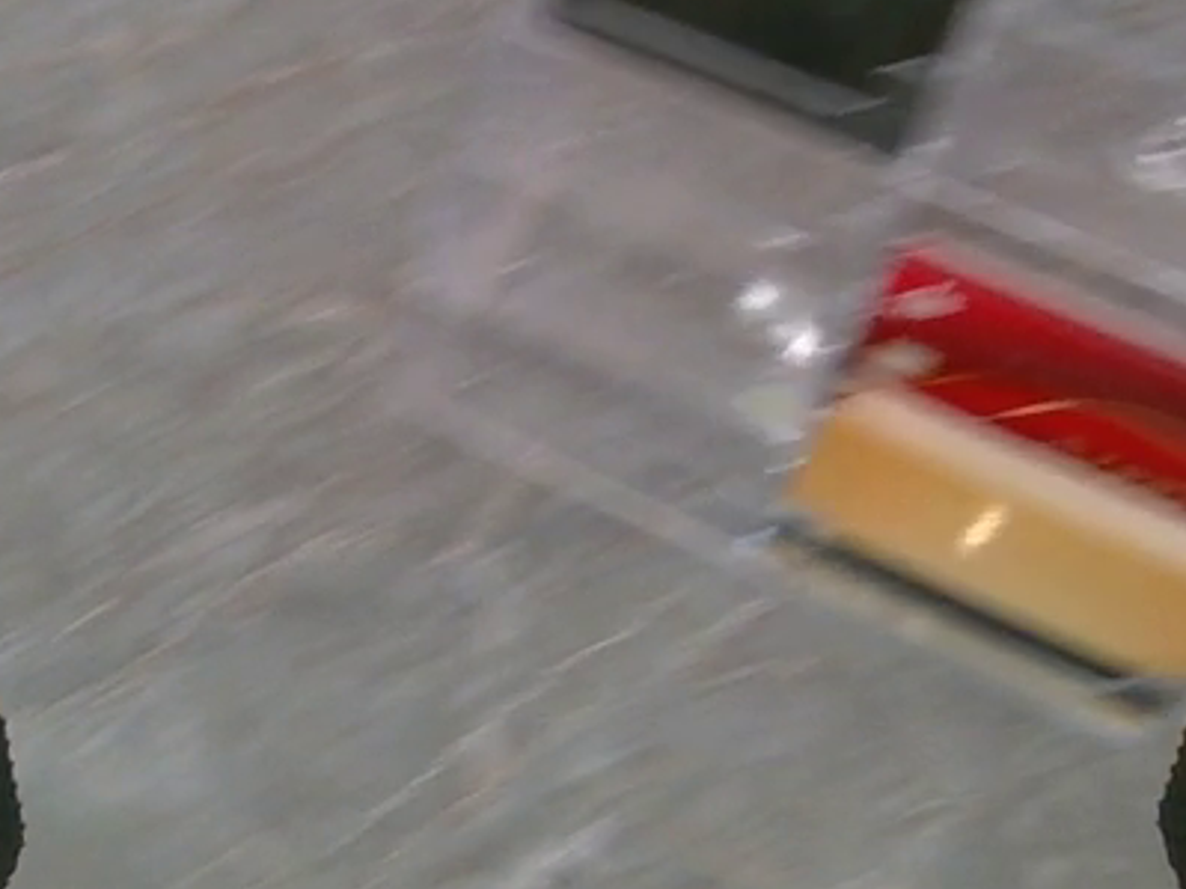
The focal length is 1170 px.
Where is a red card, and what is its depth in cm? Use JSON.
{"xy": [1071, 379], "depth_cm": 23.7}
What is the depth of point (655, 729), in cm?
26.8
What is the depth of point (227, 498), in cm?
29.4
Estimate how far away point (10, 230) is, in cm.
33.0
